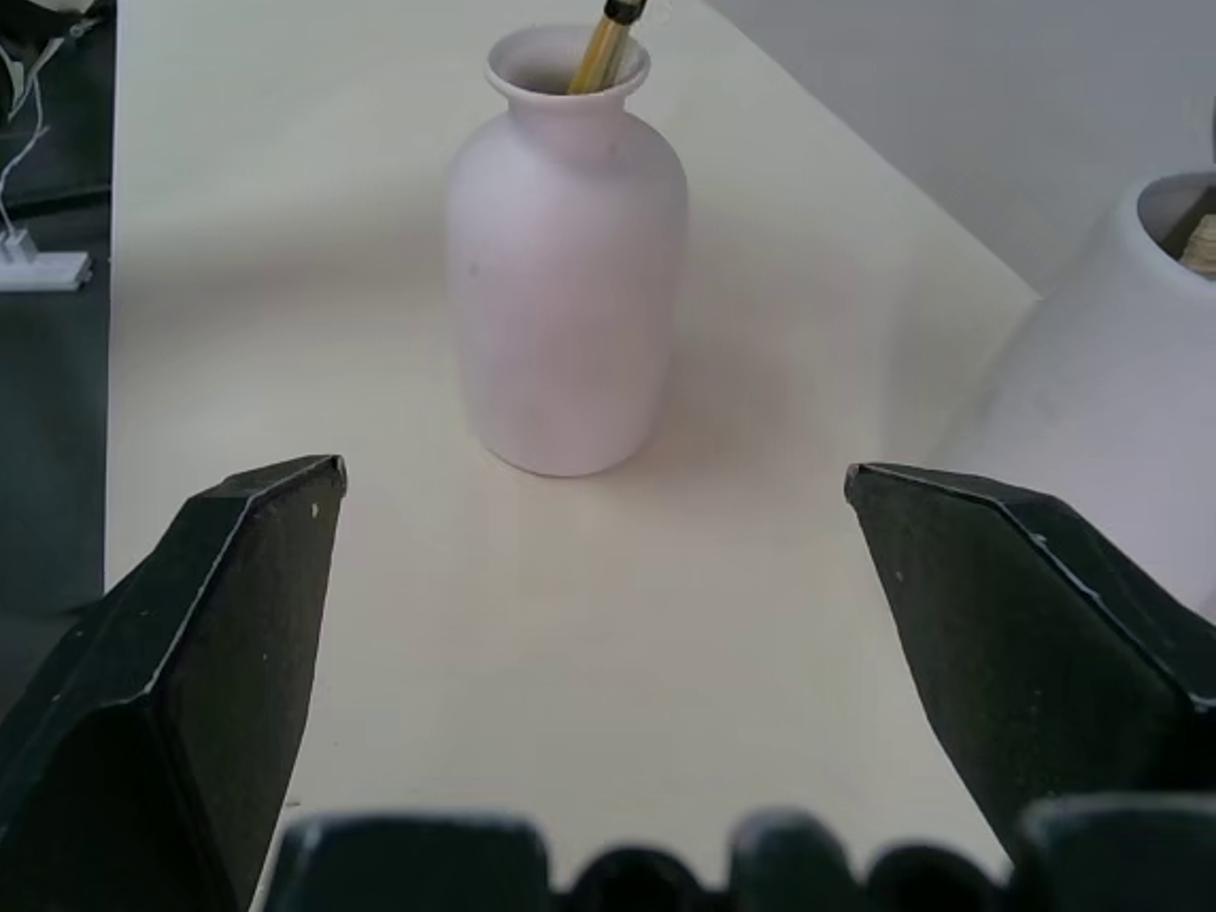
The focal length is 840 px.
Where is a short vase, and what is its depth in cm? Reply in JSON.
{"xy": [562, 275], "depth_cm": 24.0}
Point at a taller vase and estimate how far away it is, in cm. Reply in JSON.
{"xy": [1132, 381], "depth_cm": 18.5}
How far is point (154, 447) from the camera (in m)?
0.321
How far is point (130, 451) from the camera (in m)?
0.319
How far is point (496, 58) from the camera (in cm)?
23.2
